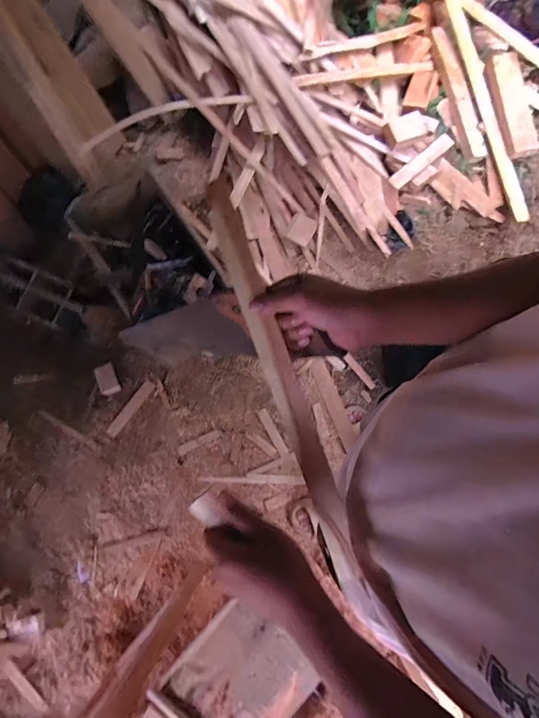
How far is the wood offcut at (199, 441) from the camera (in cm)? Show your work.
Edge pixels: (177, 452), (221, 431)
True size ≈ 16.6 cm
Apparent size = √((221 − 177)² + (452 − 431)²) = 49 px
Focal length ≈ 380 px
Distance from the camera = focal length × true size / apparent size = 380 × 16.6 / 49 = 128.7 cm
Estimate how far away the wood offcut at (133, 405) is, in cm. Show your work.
Edge pixels: (152, 382), (108, 437)
True size ≈ 24.9 cm
Apparent size = √((152 − 108)² + (437 − 382)²) = 70 px
Distance from the camera = focal length × true size / apparent size = 380 × 24.9 / 70 = 135.2 cm
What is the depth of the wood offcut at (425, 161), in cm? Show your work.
Edge pixels: (392, 186), (450, 138)
True size ≈ 27.4 cm
Apparent size = √((450 − 392)² + (186 − 138)²) = 75 px
Distance from the camera = focal length × true size / apparent size = 380 × 27.4 / 75 = 138.8 cm
